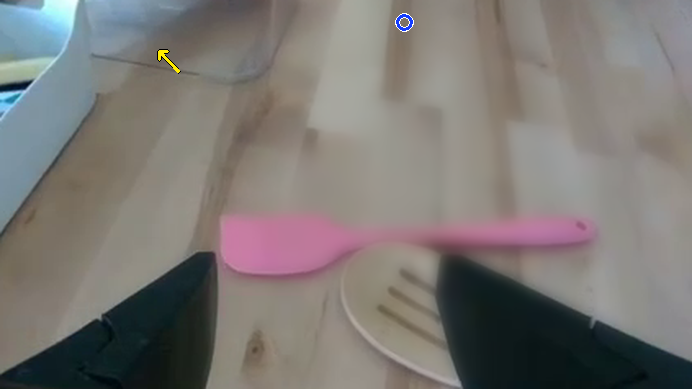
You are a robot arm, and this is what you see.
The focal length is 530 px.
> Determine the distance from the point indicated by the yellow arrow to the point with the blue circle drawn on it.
Roughly 7.9 inches.
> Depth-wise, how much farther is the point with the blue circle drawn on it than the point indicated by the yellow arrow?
Roughly 2.6 inches.
